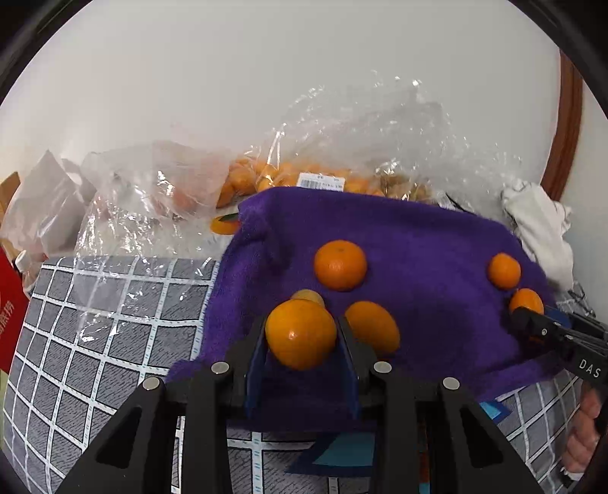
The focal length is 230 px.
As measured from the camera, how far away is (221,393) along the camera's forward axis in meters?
0.067

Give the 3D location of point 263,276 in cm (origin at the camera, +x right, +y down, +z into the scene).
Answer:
(-2.5, 0.9, 16.2)

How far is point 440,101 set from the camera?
0.887ft

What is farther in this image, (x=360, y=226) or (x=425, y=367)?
(x=360, y=226)

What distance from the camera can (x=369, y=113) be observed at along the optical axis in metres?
0.271

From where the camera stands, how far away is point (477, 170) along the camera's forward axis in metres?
0.290

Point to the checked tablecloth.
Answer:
(95, 323)

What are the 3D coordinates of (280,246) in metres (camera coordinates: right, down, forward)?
(-0.017, -0.014, 0.195)

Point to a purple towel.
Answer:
(418, 243)

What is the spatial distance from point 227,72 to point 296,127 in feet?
0.489

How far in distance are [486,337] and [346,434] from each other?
14.9 centimetres

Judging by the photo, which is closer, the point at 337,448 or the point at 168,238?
the point at 337,448

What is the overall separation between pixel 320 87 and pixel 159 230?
0.260 m

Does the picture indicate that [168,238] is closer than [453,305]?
No

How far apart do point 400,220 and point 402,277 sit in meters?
0.078

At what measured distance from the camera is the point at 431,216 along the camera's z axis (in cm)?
24.0

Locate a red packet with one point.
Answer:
(10,323)

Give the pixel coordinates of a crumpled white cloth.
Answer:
[540,224]

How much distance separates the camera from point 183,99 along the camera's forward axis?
0.267 m

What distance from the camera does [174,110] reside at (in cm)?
27.6

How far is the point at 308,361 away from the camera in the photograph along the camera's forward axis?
97 mm
